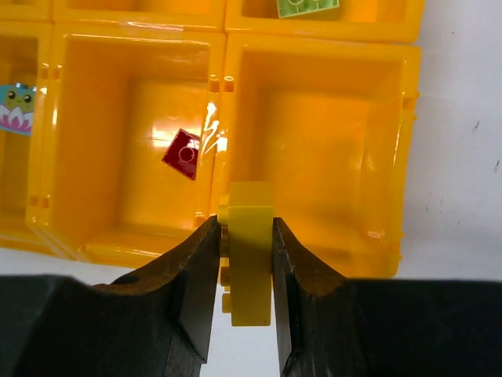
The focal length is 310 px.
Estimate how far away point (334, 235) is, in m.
0.264
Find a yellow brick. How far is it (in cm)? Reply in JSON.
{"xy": [251, 251], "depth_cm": 13.3}
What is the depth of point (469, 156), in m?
0.253
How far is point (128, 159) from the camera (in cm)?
28.1
